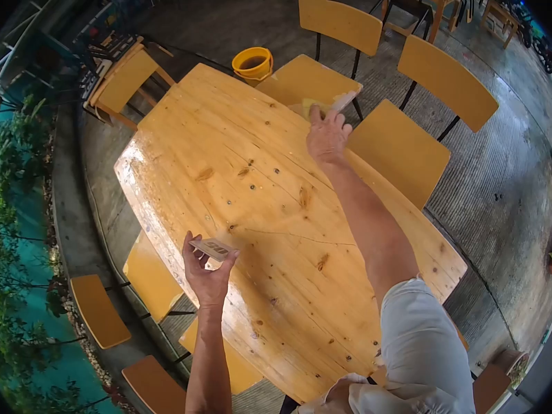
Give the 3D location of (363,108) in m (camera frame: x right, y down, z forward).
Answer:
(0.601, -0.681, 1.264)

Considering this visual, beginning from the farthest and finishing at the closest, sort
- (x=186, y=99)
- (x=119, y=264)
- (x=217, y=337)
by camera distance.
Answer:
(x=119, y=264) > (x=186, y=99) > (x=217, y=337)

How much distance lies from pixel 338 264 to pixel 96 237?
2387 millimetres

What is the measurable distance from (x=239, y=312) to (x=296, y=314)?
147mm

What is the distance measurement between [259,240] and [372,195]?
0.942ft

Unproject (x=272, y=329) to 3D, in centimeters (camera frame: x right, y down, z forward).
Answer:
(-0.8, 30.4, 46.6)

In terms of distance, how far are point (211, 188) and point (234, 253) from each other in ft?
0.766

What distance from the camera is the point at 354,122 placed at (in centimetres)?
128.7

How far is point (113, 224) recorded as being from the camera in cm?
167.3

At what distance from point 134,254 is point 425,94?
2.242 metres

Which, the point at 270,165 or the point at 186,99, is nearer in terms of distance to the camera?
the point at 270,165

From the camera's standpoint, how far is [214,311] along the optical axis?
14.32 inches

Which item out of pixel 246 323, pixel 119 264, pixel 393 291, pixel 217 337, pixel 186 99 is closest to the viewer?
pixel 393 291

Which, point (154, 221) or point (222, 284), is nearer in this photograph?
point (222, 284)

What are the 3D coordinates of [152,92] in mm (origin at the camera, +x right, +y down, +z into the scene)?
(-1127, -1066, 1506)

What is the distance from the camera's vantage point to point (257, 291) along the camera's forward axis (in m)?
0.494

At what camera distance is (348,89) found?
3.065 ft

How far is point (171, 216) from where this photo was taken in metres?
0.589

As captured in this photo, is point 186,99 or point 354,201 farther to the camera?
point 186,99

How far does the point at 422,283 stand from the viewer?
214mm

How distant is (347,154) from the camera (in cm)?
50.4

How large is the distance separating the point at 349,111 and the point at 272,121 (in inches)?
37.25

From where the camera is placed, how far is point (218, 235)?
537 mm
